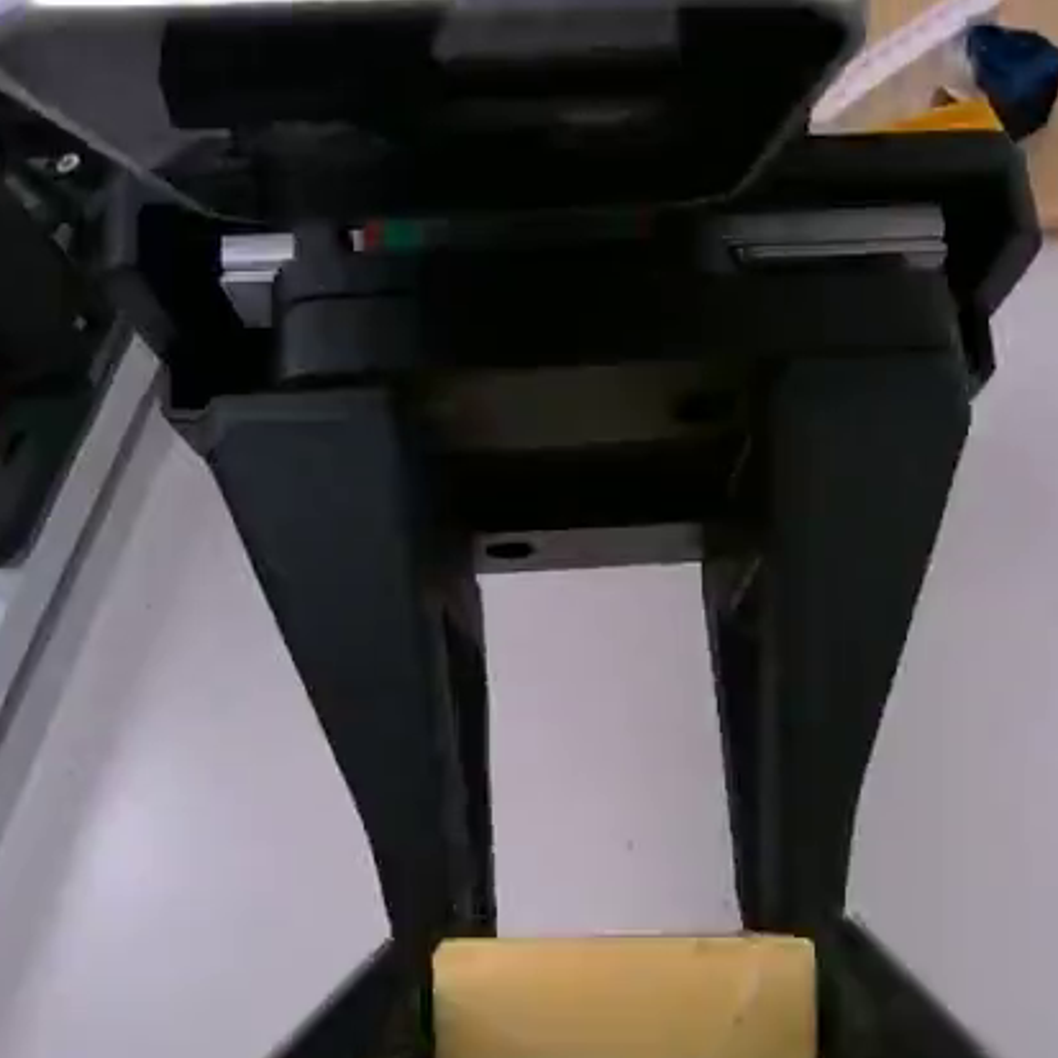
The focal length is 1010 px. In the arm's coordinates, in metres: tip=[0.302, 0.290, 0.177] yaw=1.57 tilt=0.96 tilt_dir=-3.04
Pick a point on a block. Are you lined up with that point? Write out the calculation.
Block: pixel (626, 1043)
Spot straight below the gripper: (630, 979)
Gap right in the picture ≈ 0.001 m
Gap up in the picture ≈ -0.007 m
Picture right, in the arm's axes = (cos(yaw), sin(yaw)) = (cos(1.57), sin(1.57)) = (0.001, 1.000)
Picture up, in the arm's axes = (-sin(yaw), cos(yaw)) = (-1.000, 0.001)
Move = gap right × picture right + gap up × picture up = 0.001 × (0.001, 1.000) + (-0.007) × (-1.000, 0.001) = (0.007, 0.001) m
Target = tip + move = (0.302, 0.290) + (0.007, 0.001) = (0.309, 0.291) m
Distance to move = √(0.007² + 0.001²) = 0.007 m
Lined up (within 0.02 m)? 0.007 < 0.02, so yes
